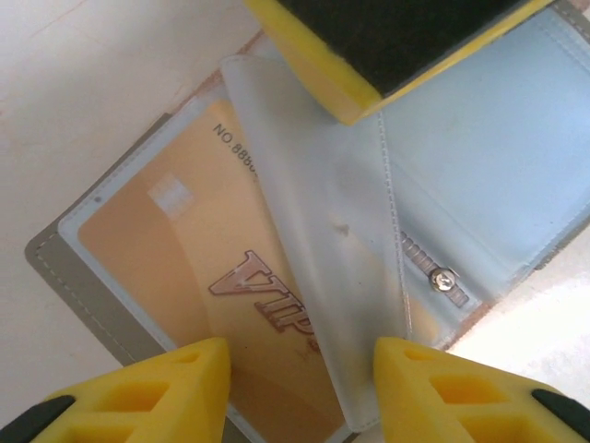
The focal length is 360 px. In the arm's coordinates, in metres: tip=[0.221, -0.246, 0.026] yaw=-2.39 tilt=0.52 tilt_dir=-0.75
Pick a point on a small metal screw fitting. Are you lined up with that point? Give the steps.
Small metal screw fitting: at (446, 280)
Going straight down, the gripper lands at: (302, 346)
Offset right in the image ≈ 0.040 m
Offset up in the image ≈ 0.018 m
Image right, in the arm's axes = (cos(yaw), sin(yaw)) = (cos(-2.39), sin(-2.39)) = (-0.731, -0.683)
Image up, in the arm's axes = (-sin(yaw), cos(yaw)) = (0.683, -0.731)
Move = offset right × image right + offset up × image up = 0.040 × (-0.731, -0.683) + 0.018 × (0.683, -0.731) = (-0.017, -0.040) m
Goal = tip + move = (0.221, -0.246) + (-0.017, -0.040) = (0.204, -0.286) m
Length of the move = √((-0.017)² + (-0.040)²) = 0.043 m
Lined up (within 0.02 m)? 0.043 ≥ 0.02, so no
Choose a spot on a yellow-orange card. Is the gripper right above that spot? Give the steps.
Yellow-orange card: at (175, 241)
Going straight down, the gripper lands at: (302, 346)
Offset right in the image ≈ -0.036 m
Offset up in the image ≈ 0.030 m
Image right, in the arm's axes = (cos(yaw), sin(yaw)) = (cos(-2.39), sin(-2.39)) = (-0.731, -0.683)
Image up, in the arm's axes = (-sin(yaw), cos(yaw)) = (0.683, -0.731)
Move = offset right × image right + offset up × image up = -0.036 × (-0.731, -0.683) + 0.030 × (0.683, -0.731) = (0.047, 0.003) m
Goal = tip + move = (0.221, -0.246) + (0.047, 0.003) = (0.268, -0.243) m
Length of the move = √(0.047² + 0.003²) = 0.047 m
Lined up (within 0.02 m)? 0.047 ≥ 0.02, so no
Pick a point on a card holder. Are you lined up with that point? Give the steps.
Card holder: at (64, 268)
Going straight down, the gripper lands at: (302, 346)
Offset right in the image ≈ -0.074 m
Offset up in the image ≈ 0.022 m
Image right, in the arm's axes = (cos(yaw), sin(yaw)) = (cos(-2.39), sin(-2.39)) = (-0.731, -0.683)
Image up, in the arm's axes = (-sin(yaw), cos(yaw)) = (0.683, -0.731)
Move = offset right × image right + offset up × image up = -0.074 × (-0.731, -0.683) + 0.022 × (0.683, -0.731) = (0.069, 0.034) m
Goal = tip + move = (0.221, -0.246) + (0.069, 0.034) = (0.290, -0.212) m
Length of the move = √(0.069² + 0.034²) = 0.077 m
Lined up (within 0.02 m)? 0.077 ≥ 0.02, so no
